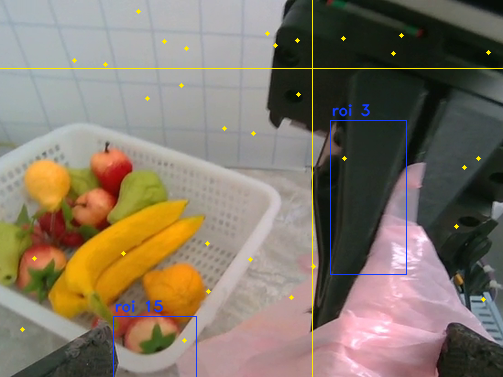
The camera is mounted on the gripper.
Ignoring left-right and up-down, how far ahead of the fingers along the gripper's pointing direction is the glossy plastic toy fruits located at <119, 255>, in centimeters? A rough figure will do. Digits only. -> 29
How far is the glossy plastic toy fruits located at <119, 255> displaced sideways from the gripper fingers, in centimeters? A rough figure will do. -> left by 18
